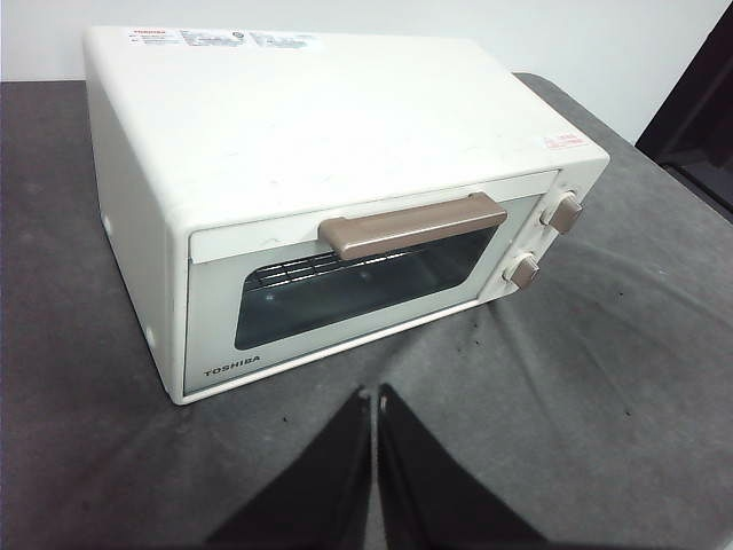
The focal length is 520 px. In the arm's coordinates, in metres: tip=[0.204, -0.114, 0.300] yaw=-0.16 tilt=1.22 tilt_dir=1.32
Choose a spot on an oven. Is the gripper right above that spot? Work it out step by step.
Oven: at (345, 195)
Spot straight below the gripper: below the image
Offset right in the image ≈ -0.003 m
Offset up in the image ≈ 0.185 m
Image right, in the arm's axes = (cos(yaw), sin(yaw)) = (cos(-0.16), sin(-0.16)) = (0.987, -0.159)
Image up, in the arm's axes = (-sin(yaw), cos(yaw)) = (0.159, 0.987)
Move = offset right × image right + offset up × image up = -0.003 × (0.987, -0.159) + 0.185 × (0.159, 0.987) = (0.026, 0.183) m
Target = tip + move = (0.204, -0.114) + (0.026, 0.183) = (0.230, 0.069) m
Distance to move = √(0.026² + 0.183²) = 0.185 m
Lined up (within 0.02 m)? 0.185 ≥ 0.02, so no
